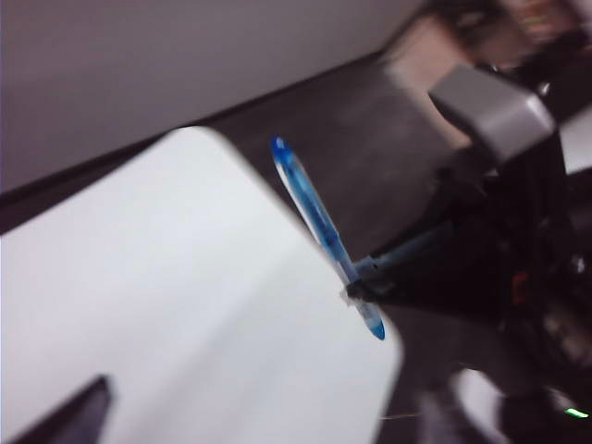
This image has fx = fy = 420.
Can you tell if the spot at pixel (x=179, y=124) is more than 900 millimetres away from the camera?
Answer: yes
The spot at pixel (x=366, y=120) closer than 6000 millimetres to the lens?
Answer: yes
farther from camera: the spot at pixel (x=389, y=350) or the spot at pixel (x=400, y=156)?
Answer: the spot at pixel (x=400, y=156)
